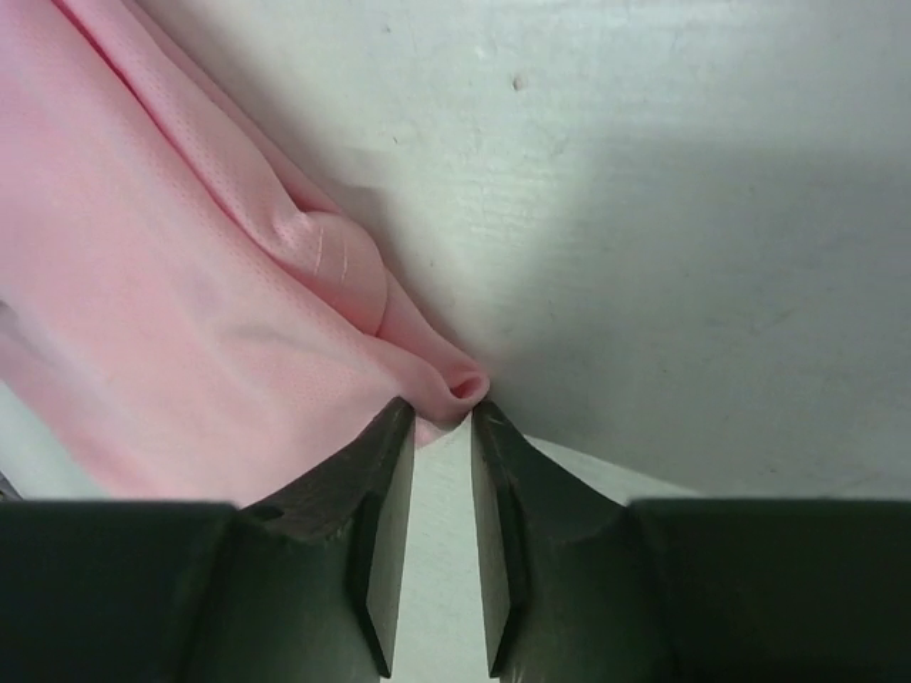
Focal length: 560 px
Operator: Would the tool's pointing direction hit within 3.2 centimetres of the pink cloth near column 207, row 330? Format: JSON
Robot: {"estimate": false}
